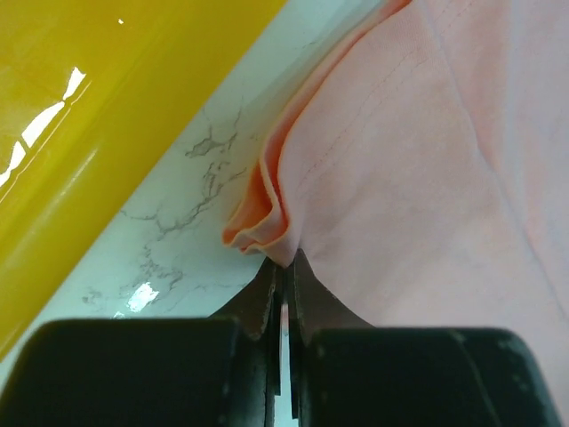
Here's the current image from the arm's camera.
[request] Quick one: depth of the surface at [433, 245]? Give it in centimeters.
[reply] 17.4
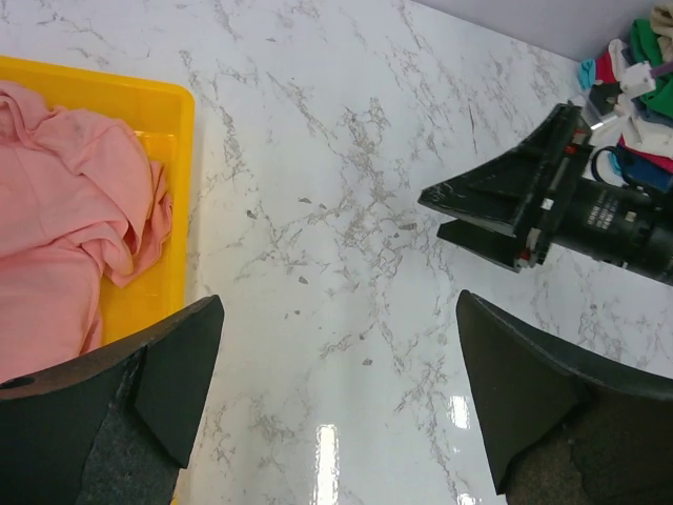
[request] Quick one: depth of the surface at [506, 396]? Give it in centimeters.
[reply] 10.5
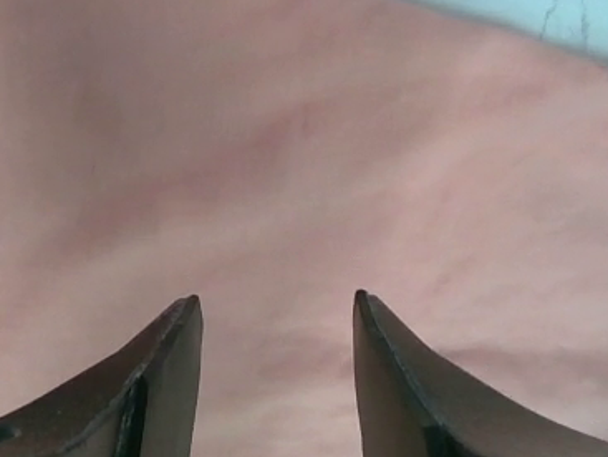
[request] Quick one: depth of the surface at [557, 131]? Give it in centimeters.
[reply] 20.4
